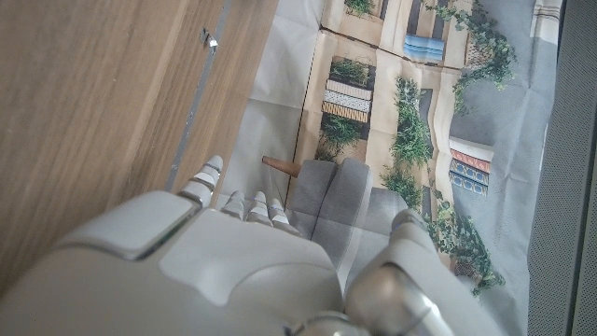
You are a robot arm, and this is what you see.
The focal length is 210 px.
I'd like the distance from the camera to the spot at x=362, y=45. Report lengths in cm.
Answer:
59.8
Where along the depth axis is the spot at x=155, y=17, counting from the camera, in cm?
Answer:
16.7
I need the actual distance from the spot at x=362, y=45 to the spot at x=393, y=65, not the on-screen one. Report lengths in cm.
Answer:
10.5
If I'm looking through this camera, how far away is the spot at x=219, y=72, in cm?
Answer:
31.6
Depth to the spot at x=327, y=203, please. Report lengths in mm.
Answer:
529
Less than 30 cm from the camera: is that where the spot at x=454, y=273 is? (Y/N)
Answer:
N.
